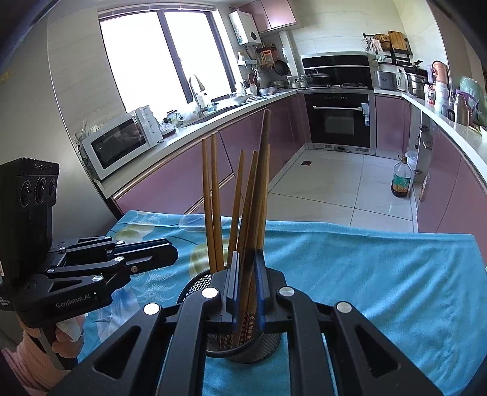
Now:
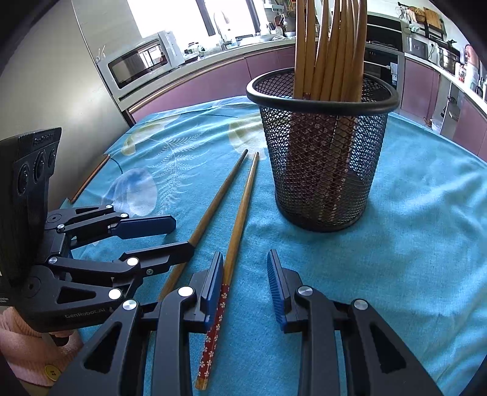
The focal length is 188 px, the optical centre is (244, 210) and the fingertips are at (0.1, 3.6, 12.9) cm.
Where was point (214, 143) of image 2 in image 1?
[179, 276]
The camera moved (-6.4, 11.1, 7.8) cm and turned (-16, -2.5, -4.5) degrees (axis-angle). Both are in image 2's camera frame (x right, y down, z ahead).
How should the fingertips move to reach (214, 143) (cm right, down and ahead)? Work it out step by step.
In image 1: (179, 276)
Lens distortion: too large to triangulate
Estimated depth ≈ 24.2 cm
Right of the camera ≈ -4.1 cm
Down from the camera ≈ -9.3 cm
Offset = (right, down, depth) - fingertips = (-4.1, -9.3, 24.2) - (0.1, 3.6, 12.9) = (-4.2, -12.9, 11.3) cm
Between the fingers? no
